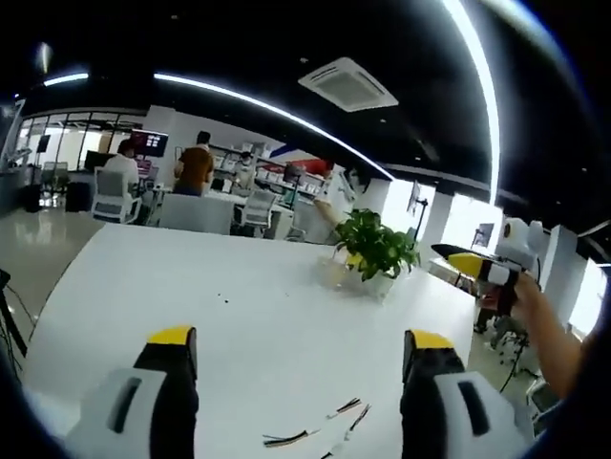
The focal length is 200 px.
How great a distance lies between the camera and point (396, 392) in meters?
0.30

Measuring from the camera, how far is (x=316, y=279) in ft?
2.73

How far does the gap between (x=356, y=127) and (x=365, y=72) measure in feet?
8.14

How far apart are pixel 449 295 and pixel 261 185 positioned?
17.064ft

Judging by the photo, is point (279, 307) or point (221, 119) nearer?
point (279, 307)

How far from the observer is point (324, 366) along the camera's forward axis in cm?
36.2

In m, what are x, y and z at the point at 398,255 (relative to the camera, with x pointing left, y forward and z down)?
(-0.371, 0.718, 0.067)

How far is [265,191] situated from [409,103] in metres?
2.68

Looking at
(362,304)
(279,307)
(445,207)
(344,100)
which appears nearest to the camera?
(279,307)

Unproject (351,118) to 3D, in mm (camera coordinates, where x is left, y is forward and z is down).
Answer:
(-999, 3499, -2448)

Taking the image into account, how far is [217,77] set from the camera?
2614 millimetres

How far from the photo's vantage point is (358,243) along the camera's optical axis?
0.77m

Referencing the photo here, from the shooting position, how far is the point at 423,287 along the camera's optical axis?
1.14m

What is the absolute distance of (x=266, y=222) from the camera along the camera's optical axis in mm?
3119

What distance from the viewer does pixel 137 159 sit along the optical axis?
203.1cm

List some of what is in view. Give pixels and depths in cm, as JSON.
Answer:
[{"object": "white table", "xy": [240, 307], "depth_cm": 49.0}]

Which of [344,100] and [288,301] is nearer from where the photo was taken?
[288,301]

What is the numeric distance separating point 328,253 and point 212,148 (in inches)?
188.27
